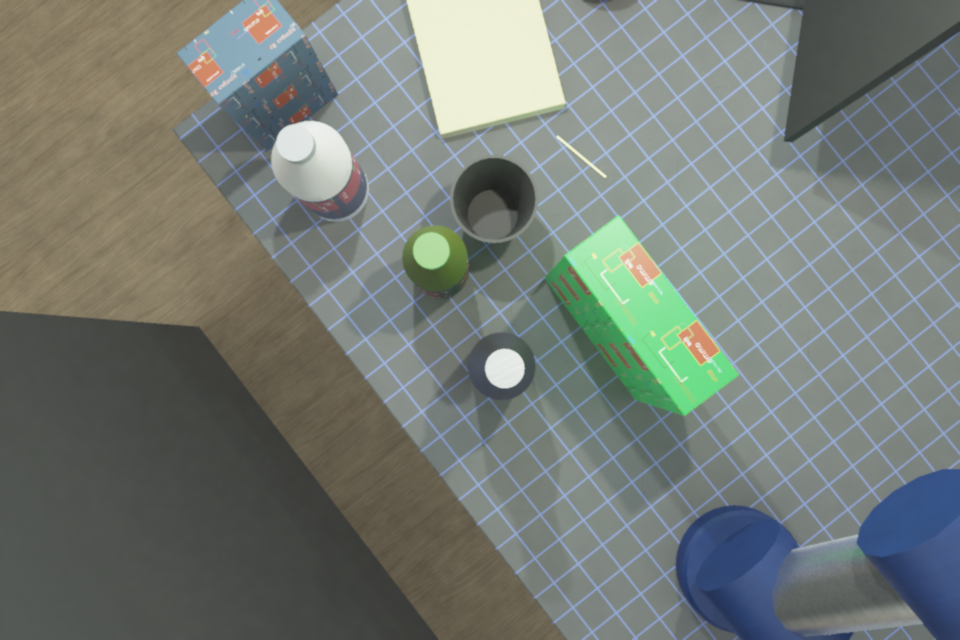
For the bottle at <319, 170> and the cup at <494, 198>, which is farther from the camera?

The cup sits farther back.

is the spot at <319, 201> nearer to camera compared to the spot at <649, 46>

yes

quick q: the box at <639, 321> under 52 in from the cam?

yes

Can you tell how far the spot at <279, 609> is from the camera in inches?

Its depth is about 45.1 in.

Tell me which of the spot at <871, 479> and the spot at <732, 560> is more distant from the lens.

The spot at <871, 479>.

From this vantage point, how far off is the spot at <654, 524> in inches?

The spot at <654, 524> sits about 34.6 in away.

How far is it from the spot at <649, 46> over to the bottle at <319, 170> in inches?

Straight line: 15.5 in.

